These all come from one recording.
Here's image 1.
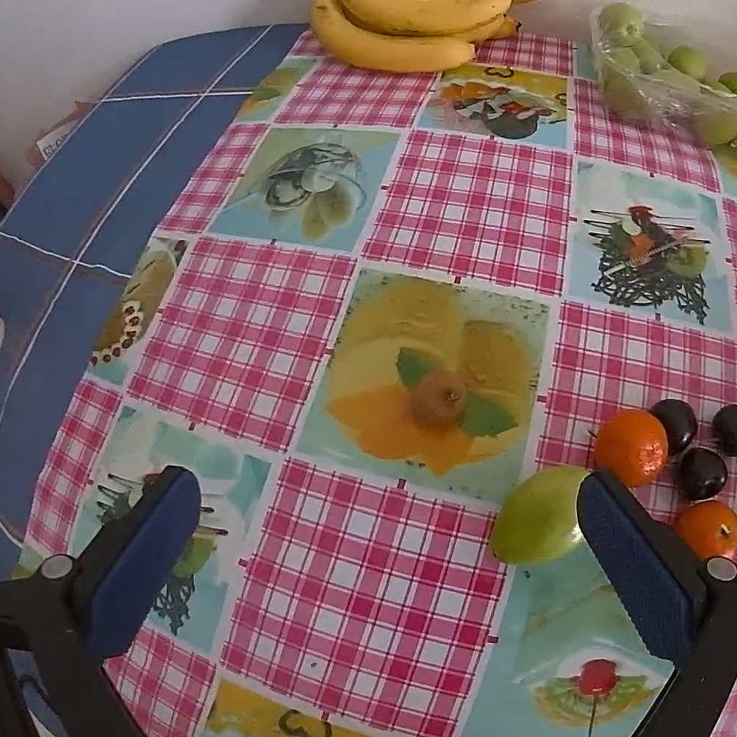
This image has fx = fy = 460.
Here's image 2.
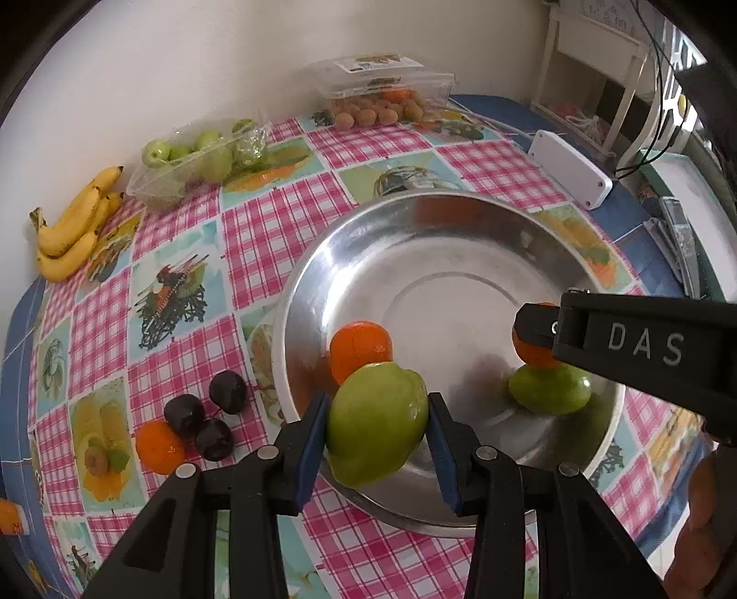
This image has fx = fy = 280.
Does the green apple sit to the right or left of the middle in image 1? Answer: right
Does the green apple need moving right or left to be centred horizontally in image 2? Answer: right
